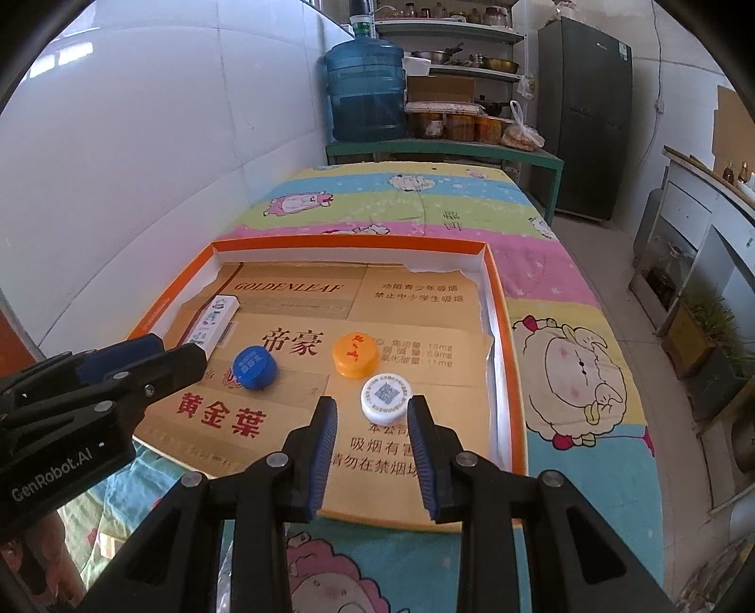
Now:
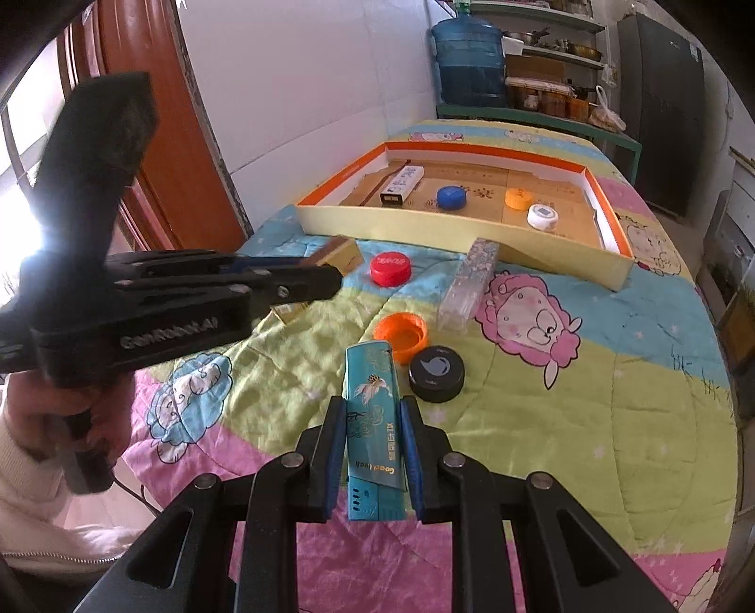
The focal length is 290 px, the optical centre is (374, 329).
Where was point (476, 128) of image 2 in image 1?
[355, 178]
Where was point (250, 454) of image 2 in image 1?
out of view
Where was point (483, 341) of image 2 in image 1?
out of view
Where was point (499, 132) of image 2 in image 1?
[383, 181]
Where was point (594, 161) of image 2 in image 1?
[505, 206]
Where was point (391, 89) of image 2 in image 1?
[255, 143]
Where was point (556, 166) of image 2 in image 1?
[439, 250]
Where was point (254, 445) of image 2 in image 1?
out of view
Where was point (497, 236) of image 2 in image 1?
hidden
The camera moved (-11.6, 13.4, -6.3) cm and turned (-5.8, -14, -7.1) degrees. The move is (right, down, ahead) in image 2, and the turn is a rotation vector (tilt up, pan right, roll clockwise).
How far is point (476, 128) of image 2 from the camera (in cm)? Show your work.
Match in image 1: (355, 178)
Lens distortion: too large to triangulate
Estimated depth ≈ 53.3 cm
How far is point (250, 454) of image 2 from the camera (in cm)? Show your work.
Match in image 1: out of view, so can't triangulate
Estimated depth ≈ 14.1 cm
